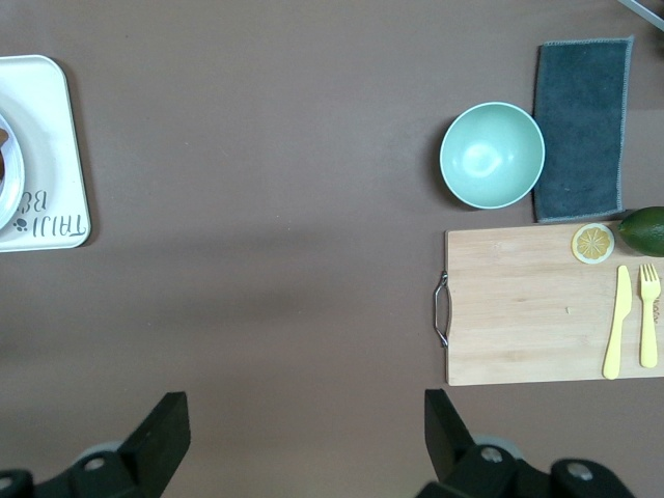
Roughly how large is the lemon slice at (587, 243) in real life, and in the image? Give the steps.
Physical size: about 6.0 cm
Opposite edges: (572, 243), (614, 243)
Apparent size = 614 - 572 = 42 px
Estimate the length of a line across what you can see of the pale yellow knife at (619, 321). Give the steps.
Physical size: about 16.8 cm
Opposite edges: (611, 379), (627, 269)
Apparent size = sqrt((627 - 611)^2 + (379 - 269)^2) = 111 px
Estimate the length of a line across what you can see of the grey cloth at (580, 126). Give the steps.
Physical size: about 23.7 cm
Opposite edges: (575, 218), (585, 41)
Apparent size = sqrt((585 - 575)^2 + (218 - 41)^2) = 177 px
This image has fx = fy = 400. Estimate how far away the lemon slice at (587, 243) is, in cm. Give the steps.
Depth = focal length * physical size / apparent size = 400 * 6.0 / 42 = 57.1 cm
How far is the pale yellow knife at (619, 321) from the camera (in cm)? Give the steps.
Depth = focal length * physical size / apparent size = 400 * 16.8 / 111 = 60.5 cm
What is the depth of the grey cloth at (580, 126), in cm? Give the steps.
Depth = focal length * physical size / apparent size = 400 * 23.7 / 177 = 53.6 cm
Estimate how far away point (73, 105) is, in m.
0.561
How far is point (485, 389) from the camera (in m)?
0.613
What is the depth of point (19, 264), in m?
0.600
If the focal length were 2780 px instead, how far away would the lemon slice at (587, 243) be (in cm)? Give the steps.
Depth = focal length * physical size / apparent size = 2780 * 6.0 / 42 = 397.1 cm
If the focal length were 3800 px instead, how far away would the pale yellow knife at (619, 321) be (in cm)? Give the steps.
Depth = focal length * physical size / apparent size = 3800 * 16.8 / 111 = 575.1 cm
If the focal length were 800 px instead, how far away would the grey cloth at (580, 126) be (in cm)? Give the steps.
Depth = focal length * physical size / apparent size = 800 * 23.7 / 177 = 107.1 cm
